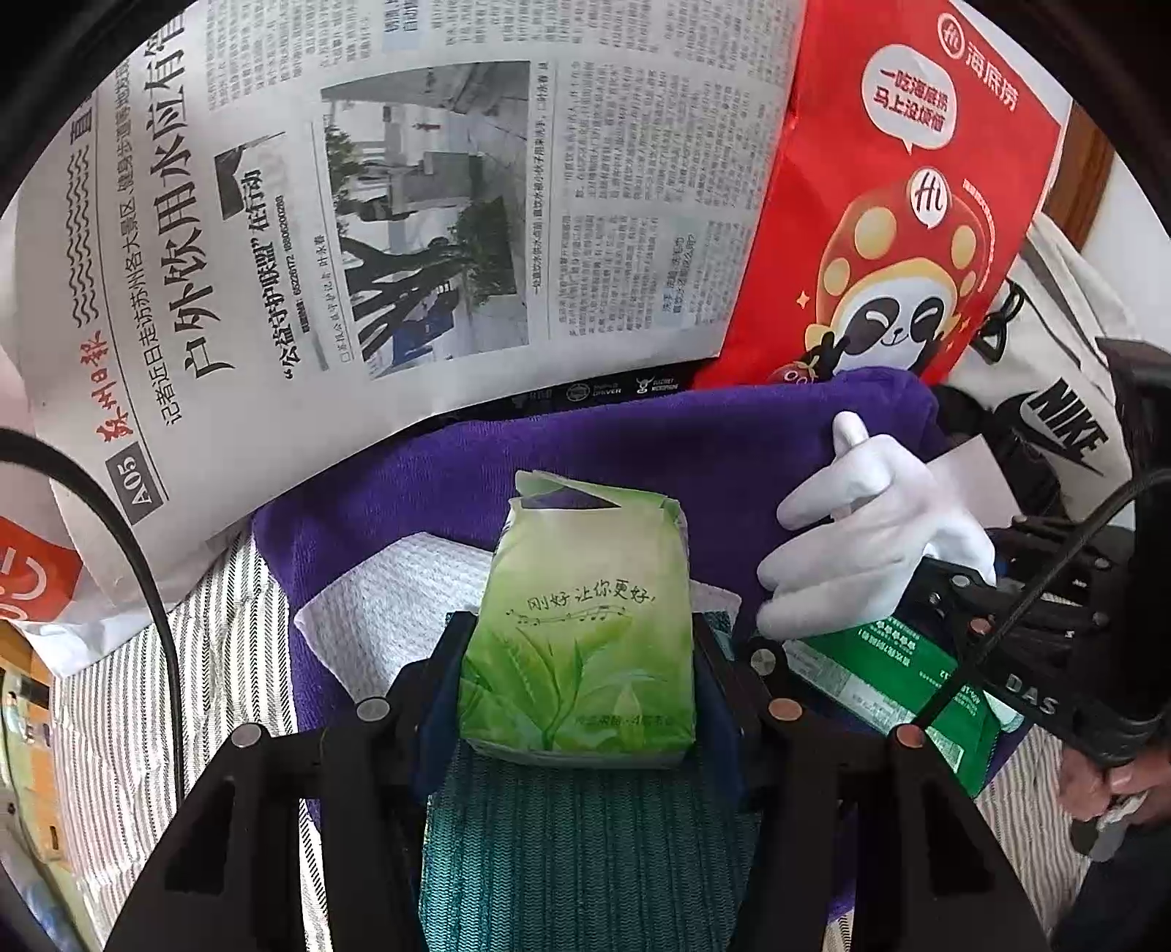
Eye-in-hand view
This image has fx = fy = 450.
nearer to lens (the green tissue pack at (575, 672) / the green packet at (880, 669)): green tissue pack
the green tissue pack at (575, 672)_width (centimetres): 5.0
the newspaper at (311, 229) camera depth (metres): 0.096
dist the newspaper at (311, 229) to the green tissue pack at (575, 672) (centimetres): 14.2
